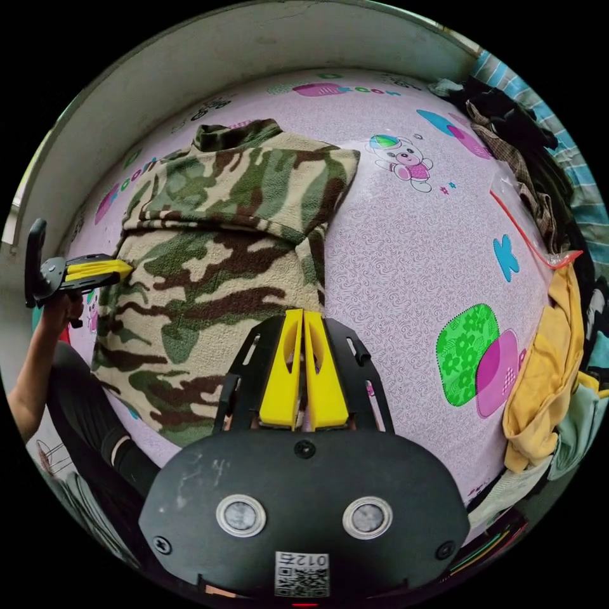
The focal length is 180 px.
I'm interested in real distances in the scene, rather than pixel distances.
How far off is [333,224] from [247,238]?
113mm

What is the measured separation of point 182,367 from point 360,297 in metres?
0.26

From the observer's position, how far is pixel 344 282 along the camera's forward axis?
208mm

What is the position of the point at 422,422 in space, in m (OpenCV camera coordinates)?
(0.162, 0.155, 0.186)

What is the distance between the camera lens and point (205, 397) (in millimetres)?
203

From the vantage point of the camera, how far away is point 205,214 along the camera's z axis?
0.20 metres

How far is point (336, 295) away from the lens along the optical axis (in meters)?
0.21

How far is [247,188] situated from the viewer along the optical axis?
20.7 cm

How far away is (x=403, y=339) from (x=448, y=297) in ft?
0.30

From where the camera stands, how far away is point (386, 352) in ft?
0.65

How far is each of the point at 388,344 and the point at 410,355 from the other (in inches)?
1.39

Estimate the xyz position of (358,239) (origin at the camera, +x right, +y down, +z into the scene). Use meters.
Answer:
(0.067, -0.092, 0.212)

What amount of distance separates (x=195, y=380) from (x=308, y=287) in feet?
0.65

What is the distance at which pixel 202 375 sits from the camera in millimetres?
206

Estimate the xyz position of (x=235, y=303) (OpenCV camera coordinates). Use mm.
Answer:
(-88, -9, 207)

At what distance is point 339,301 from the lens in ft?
0.68

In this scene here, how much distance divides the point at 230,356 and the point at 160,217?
255mm

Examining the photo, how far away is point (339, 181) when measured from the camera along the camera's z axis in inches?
7.67
